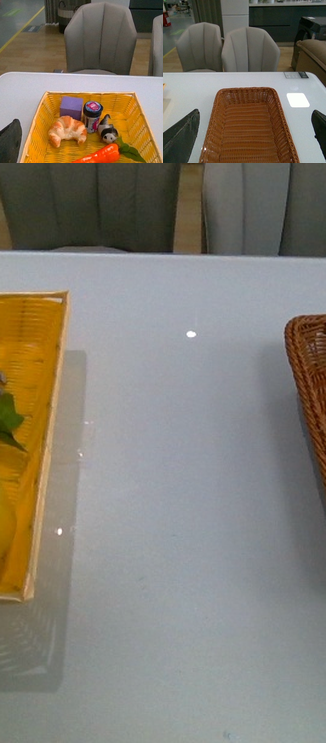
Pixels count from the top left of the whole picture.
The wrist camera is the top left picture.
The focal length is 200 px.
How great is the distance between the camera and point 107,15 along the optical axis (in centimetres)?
114.5

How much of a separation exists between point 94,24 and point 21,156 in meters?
0.948

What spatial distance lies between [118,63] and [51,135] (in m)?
0.836

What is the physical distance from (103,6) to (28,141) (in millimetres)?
942

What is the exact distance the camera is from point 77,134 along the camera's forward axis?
19.66 inches

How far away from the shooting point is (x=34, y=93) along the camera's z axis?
739mm

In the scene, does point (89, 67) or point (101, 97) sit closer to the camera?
point (101, 97)

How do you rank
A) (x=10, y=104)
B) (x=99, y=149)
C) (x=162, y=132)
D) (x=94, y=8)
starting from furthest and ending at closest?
(x=94, y=8), (x=10, y=104), (x=162, y=132), (x=99, y=149)

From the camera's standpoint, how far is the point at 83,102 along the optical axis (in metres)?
0.610

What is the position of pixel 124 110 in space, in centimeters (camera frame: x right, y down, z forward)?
(13.2, 8.9, 61.4)

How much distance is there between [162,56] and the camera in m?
1.040

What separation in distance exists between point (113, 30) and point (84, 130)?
79.0 cm

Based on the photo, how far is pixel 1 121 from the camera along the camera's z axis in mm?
607

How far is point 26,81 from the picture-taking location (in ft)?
2.677

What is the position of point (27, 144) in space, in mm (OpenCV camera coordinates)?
(-114, 132, 420)

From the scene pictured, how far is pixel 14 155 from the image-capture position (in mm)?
92

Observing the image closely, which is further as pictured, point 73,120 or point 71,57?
point 71,57
